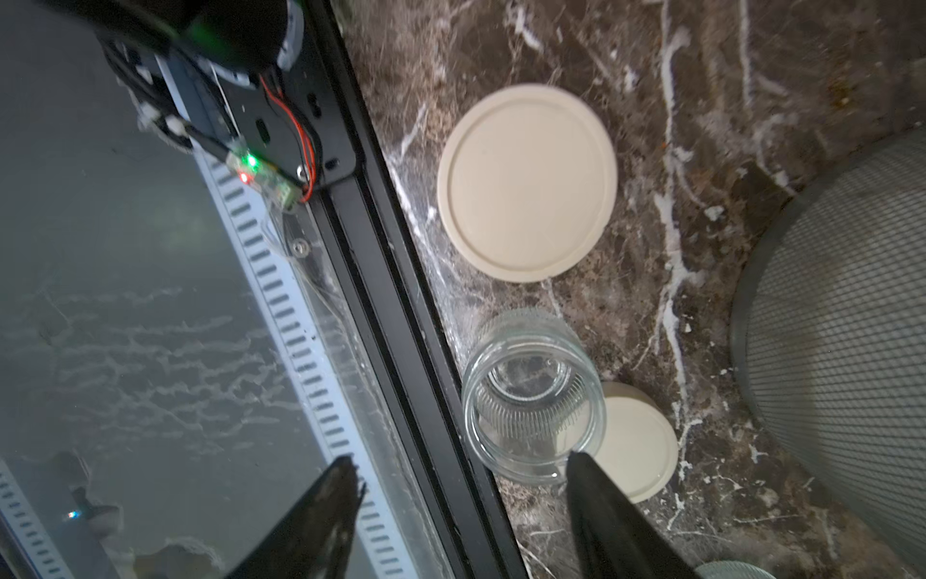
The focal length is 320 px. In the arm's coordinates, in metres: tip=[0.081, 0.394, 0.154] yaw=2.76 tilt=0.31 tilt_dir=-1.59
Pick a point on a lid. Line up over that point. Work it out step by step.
Lid: at (528, 165)
Going straight down, the gripper lands at: (484, 336)
Error right in the image ≈ 0.021 m
Error up in the image ≈ 0.091 m
Image right, in the arm's axes = (cos(yaw), sin(yaw)) = (cos(2.76), sin(2.76)) = (-0.928, 0.372)
Image up, in the arm's axes = (-sin(yaw), cos(yaw)) = (-0.372, -0.928)
Move = error right × image right + error up × image up = 0.021 × (-0.928, 0.372) + 0.091 × (-0.372, -0.928) = (-0.053, -0.077) m
New position = tip + move = (0.081, 0.394) + (-0.053, -0.077) = (0.028, 0.317) m
Distance to move = √((-0.053)² + (-0.077)²) = 0.093 m
Lined up already (within 0.02 m)? 0.093 ≥ 0.02, so no
